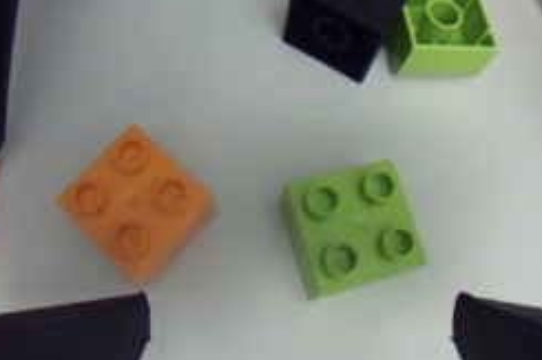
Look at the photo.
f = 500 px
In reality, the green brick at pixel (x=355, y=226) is 3.2 centimetres wide.
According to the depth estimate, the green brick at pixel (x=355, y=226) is 13.3 centimetres from the camera.
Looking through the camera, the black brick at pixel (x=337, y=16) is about 14.3 centimetres away.
